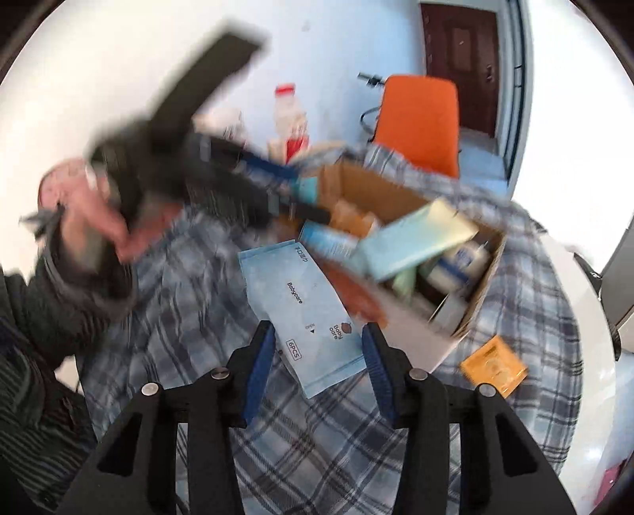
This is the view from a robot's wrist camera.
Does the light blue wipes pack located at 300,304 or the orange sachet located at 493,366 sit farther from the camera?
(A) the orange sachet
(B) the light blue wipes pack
(A) the orange sachet
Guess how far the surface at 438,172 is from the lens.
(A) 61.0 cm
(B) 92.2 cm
(B) 92.2 cm
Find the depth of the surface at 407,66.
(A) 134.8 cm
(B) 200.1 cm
(B) 200.1 cm
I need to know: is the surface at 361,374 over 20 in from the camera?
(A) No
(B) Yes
(A) No
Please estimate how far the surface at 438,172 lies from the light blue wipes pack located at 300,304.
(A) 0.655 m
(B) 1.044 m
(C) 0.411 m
(B) 1.044 m
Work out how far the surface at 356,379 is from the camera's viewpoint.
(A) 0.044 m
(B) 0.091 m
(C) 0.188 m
(C) 0.188 m
